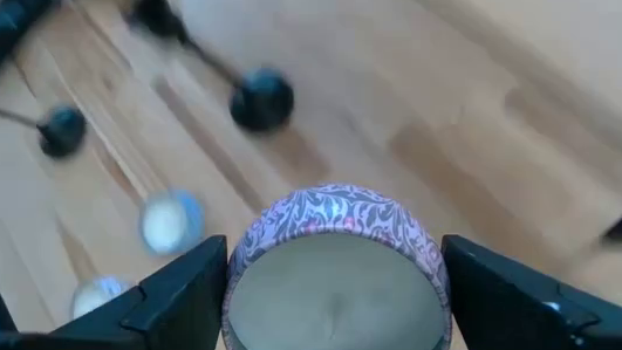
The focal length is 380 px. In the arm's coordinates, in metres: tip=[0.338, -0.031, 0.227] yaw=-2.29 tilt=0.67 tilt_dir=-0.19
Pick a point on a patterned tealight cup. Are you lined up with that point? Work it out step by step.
Patterned tealight cup: pixel (339, 320)
Spot straight below the gripper: (342, 249)
Error right in the image ≈ 0.001 m
Error up in the image ≈ -0.018 m
Image right, in the arm's axes = (cos(yaw), sin(yaw)) = (cos(-2.29), sin(-2.29)) = (-0.659, -0.752)
Image up, in the arm's axes = (-sin(yaw), cos(yaw)) = (0.752, -0.659)
Move = error right × image right + error up × image up = 0.001 × (-0.659, -0.752) + (-0.018) × (0.752, -0.659) = (-0.014, 0.011) m
Target = tip + move = (0.338, -0.031) + (-0.014, 0.011) = (0.324, -0.020) m
Distance to move = √((-0.014)² + 0.011²) = 0.018 m
Lined up (within 0.02 m)? 0.018 < 0.02, so yes
